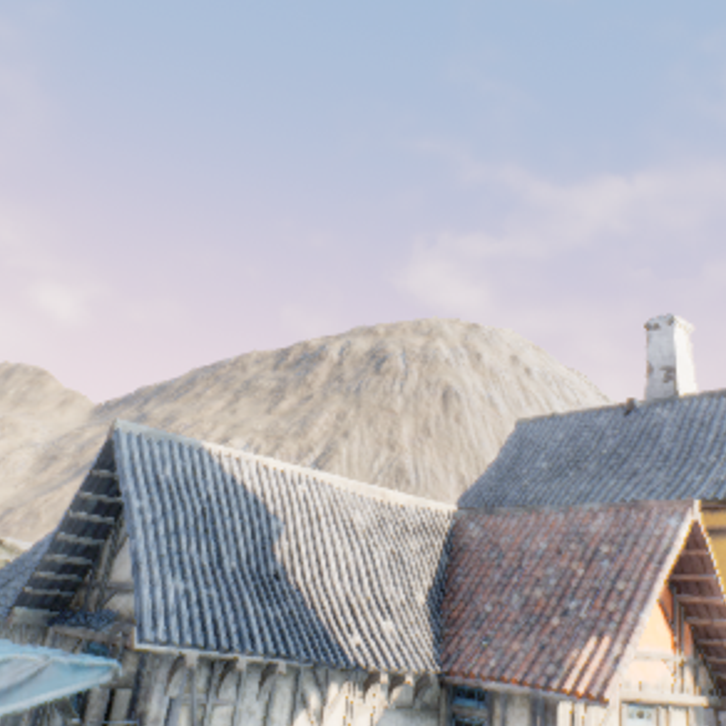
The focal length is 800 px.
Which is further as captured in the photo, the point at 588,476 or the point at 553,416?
the point at 553,416

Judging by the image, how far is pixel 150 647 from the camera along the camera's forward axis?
1057 cm

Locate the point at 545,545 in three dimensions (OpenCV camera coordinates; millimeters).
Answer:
(3337, 3189, 14769)

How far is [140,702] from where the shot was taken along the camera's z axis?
11121 millimetres

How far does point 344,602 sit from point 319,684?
1.33 meters

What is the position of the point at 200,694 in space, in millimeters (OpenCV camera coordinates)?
(-2116, 4289, 11310)

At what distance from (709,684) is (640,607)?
11.9ft

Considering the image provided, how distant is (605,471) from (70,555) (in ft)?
39.4

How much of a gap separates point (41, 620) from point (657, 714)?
1033cm

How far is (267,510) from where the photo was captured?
13927 mm

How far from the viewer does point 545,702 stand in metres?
12.4

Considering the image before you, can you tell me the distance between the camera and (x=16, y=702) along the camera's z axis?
10.3m

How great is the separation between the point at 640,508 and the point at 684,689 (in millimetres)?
2985

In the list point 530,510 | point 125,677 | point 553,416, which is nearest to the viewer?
point 125,677

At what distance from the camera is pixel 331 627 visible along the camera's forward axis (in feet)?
41.6

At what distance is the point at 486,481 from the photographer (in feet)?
72.4

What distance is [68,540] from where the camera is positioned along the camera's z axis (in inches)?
546

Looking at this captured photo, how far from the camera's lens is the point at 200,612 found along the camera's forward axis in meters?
11.3

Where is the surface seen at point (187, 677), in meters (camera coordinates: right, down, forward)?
(-2.27, 4.04, 11.24)

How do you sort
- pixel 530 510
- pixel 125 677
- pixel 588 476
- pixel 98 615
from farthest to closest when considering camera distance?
pixel 588 476, pixel 530 510, pixel 98 615, pixel 125 677

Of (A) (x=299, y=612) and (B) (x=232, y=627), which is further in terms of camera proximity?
(A) (x=299, y=612)

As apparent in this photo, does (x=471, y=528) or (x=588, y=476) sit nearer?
(x=471, y=528)

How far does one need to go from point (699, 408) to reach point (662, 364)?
2.03 meters
